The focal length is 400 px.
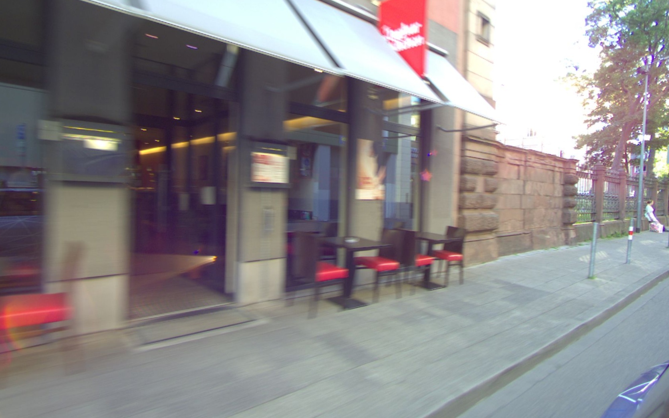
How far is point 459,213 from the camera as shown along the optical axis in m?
7.81

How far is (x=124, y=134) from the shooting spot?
3.41 m

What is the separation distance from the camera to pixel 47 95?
3.17m

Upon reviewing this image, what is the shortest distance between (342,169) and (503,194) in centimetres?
495

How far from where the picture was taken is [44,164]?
3.16m

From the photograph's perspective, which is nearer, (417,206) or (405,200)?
(417,206)

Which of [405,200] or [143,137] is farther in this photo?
[143,137]

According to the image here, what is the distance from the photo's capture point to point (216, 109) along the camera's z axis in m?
5.41

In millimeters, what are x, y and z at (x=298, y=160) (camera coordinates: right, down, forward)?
(-919, -1185, 10035)

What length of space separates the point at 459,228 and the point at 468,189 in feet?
2.52

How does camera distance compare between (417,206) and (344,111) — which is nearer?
(344,111)

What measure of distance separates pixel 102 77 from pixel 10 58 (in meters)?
0.64

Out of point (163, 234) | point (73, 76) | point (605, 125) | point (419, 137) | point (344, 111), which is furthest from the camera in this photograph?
point (605, 125)

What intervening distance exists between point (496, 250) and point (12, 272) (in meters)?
8.20

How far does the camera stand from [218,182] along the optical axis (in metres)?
5.43

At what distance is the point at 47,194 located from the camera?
10.4ft

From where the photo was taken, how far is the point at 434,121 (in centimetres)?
682

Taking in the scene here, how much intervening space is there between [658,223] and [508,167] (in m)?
15.2

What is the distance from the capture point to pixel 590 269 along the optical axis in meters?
8.13

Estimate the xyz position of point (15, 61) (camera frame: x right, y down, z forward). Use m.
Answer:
(-2.60, -1.15, 3.06)

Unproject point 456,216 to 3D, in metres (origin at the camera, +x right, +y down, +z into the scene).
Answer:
(2.34, 0.15, 7.79)

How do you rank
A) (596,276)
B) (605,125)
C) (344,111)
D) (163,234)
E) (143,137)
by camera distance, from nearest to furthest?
(344,111)
(163,234)
(596,276)
(143,137)
(605,125)

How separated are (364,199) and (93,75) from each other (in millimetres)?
3598
